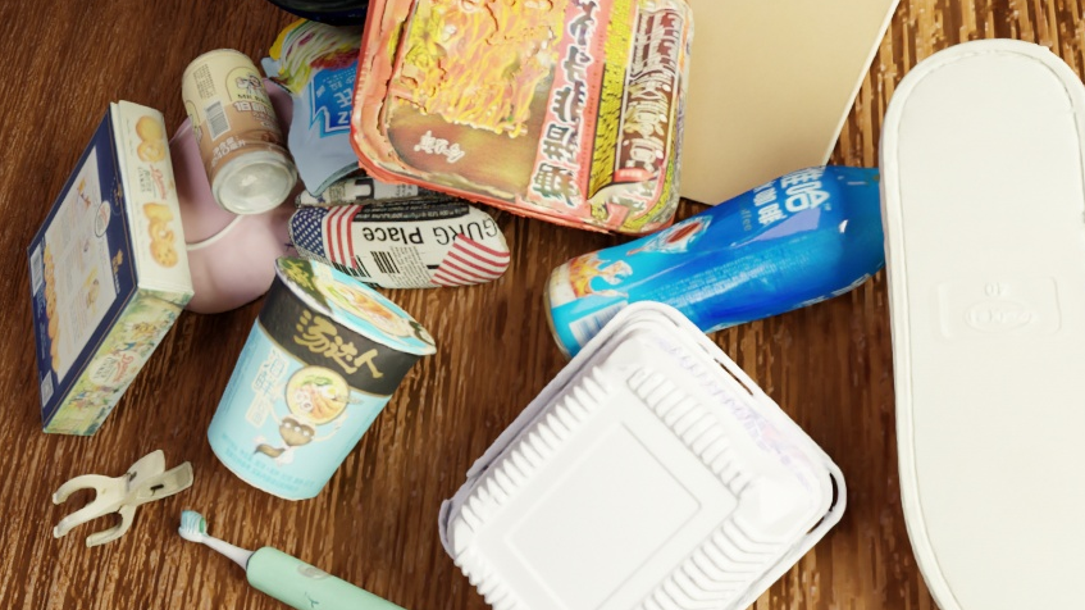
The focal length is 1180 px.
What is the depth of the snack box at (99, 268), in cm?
87.8
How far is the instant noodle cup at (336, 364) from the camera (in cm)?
71.1
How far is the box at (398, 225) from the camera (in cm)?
74.3
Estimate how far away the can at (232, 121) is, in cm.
81.2
